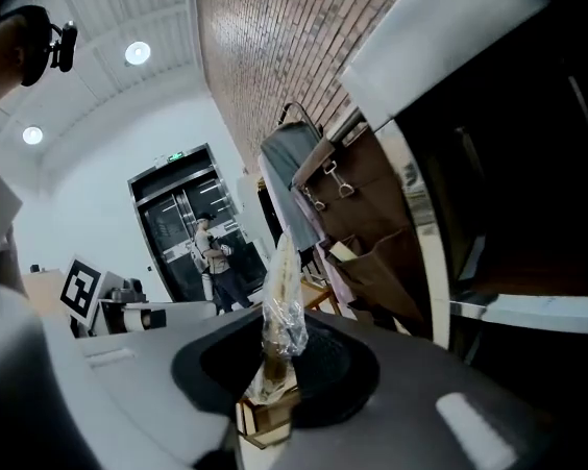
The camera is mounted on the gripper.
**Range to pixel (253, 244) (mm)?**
Around 3186 mm.

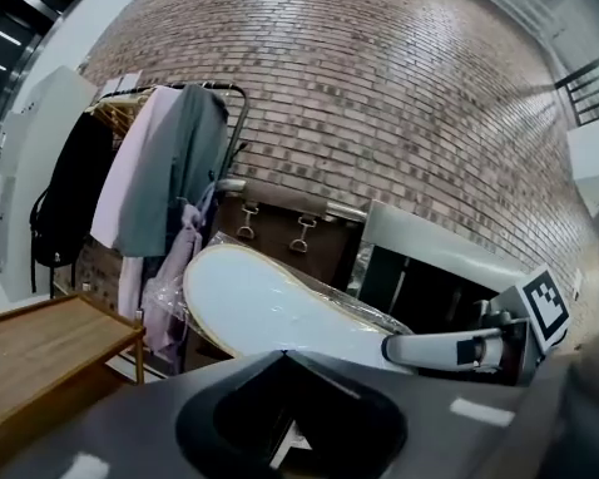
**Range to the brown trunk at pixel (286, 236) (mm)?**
Around 354 mm.

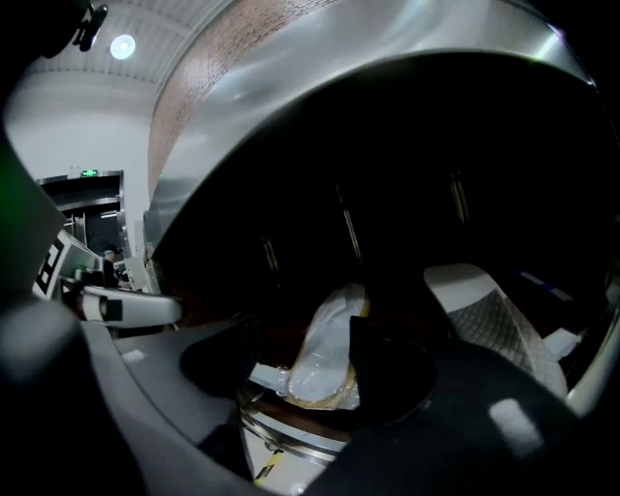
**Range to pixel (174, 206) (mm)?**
Around 117 mm.

